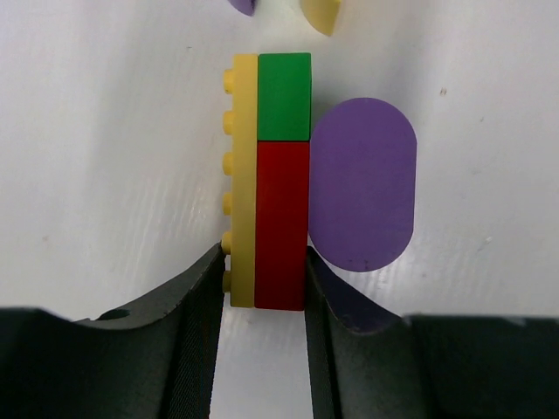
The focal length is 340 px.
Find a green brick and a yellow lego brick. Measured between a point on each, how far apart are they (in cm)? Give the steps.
Green brick: pixel (284, 73), depth ≈ 12.5 cm
Yellow lego brick: pixel (241, 78), depth ≈ 12.7 cm
Offset in the image plane ≈ 1.6 cm
Depth offset = 12.7 - 12.5 = 0.2 cm
Straight-line distance = √(offset in the image plane² + depth offset²) = √(1.6² + 0.2²) = 1.6 cm
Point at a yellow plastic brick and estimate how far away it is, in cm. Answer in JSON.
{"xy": [320, 12], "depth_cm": 14.7}
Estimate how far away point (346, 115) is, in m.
0.12
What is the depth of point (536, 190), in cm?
16.6
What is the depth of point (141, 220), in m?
0.17
